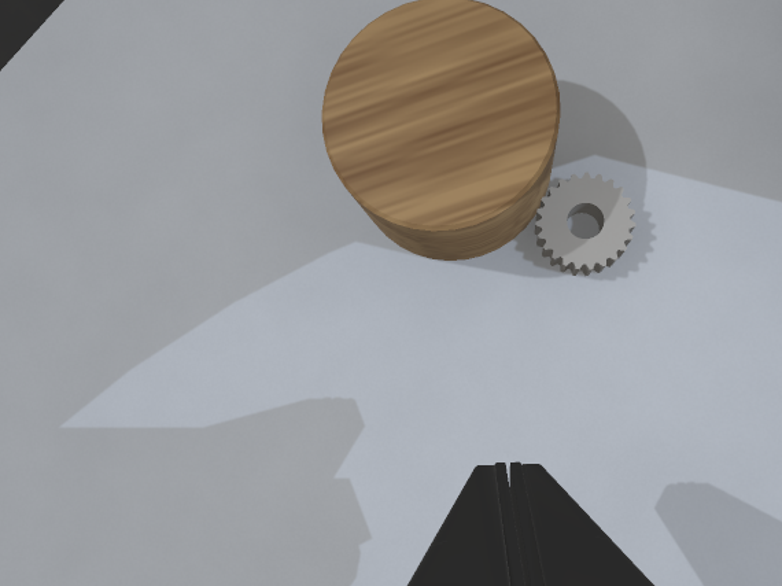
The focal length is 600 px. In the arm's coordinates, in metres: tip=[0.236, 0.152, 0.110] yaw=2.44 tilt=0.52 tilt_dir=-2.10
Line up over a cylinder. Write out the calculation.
Cylinder: pixel (443, 125)
Where the gripper would land: (508, 449)
Gap right in the image ≈ -0.012 m
Gap up in the image ≈ 0.078 m
Image right, in the arm's axes = (cos(yaw), sin(yaw)) = (cos(2.44), sin(2.44)) = (-0.764, 0.645)
Image up, in the arm's axes = (-sin(yaw), cos(yaw)) = (-0.645, -0.764)
Move = gap right × image right + gap up × image up = -0.012 × (-0.764, 0.645) + 0.078 × (-0.645, -0.764) = (-0.041, -0.067) m
Goal = tip + move = (0.236, 0.152) + (-0.041, -0.067) = (0.195, 0.085) m
Distance to move = √((-0.041)² + (-0.067)²) = 0.079 m
Lined up already (within 0.02 m)? 0.079 ≥ 0.02, so no
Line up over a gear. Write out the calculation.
Gear: pixel (593, 205)
Where the gripper would land: (508, 449)
Gap right in the image ≈ 0.024 m
Gap up in the image ≈ 0.065 m
Image right, in the arm's axes = (cos(yaw), sin(yaw)) = (cos(2.44), sin(2.44)) = (-0.764, 0.645)
Image up, in the arm's axes = (-sin(yaw), cos(yaw)) = (-0.645, -0.764)
Move = gap right × image right + gap up × image up = 0.024 × (-0.764, 0.645) + 0.065 × (-0.645, -0.764) = (-0.060, -0.034) m
Goal = tip + move = (0.236, 0.152) + (-0.060, -0.034) = (0.176, 0.118) m
Distance to move = √((-0.060)² + (-0.034)²) = 0.069 m
Lined up already (within 0.02 m)? 0.069 ≥ 0.02, so no
